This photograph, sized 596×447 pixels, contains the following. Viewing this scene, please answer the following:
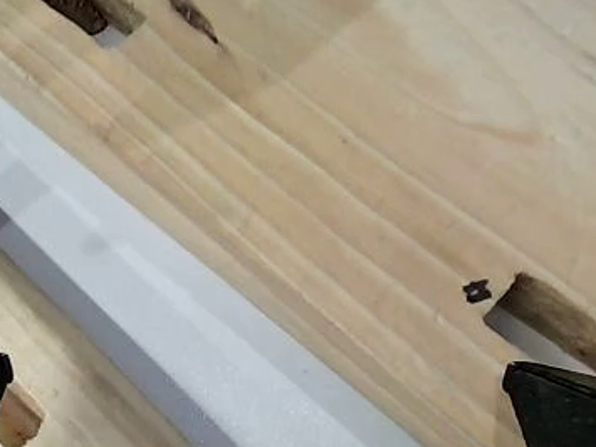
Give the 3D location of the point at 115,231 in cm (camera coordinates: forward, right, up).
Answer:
(13.9, -5.0, -0.2)

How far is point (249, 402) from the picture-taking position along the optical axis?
11.8cm

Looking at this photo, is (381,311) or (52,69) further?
(52,69)

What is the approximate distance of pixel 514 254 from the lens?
0.368ft

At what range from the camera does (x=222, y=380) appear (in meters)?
0.120

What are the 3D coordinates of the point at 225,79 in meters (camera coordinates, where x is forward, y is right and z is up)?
(0.130, -0.017, 0.033)

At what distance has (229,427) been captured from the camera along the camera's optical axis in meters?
0.115

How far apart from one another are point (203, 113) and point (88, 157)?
0.035m

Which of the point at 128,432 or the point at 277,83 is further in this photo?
the point at 277,83

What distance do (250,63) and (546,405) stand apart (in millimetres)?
99

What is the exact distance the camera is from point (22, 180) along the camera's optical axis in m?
0.147

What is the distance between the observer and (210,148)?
0.122 metres

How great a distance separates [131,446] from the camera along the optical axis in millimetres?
92

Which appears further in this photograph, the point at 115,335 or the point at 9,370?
the point at 115,335

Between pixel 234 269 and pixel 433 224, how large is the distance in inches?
1.80

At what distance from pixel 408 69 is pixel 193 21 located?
0.054 meters

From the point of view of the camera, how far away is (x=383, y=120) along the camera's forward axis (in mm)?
127

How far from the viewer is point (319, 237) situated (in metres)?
0.113

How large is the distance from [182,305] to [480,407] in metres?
0.075

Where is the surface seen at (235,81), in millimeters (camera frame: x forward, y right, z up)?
(130, -15, 33)

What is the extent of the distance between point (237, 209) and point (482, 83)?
6.6 centimetres
